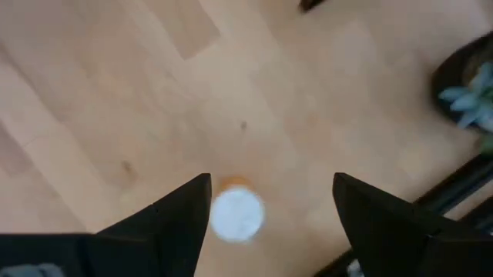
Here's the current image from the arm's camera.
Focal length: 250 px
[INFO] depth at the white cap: 8.3 in
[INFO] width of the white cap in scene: 1.8 in
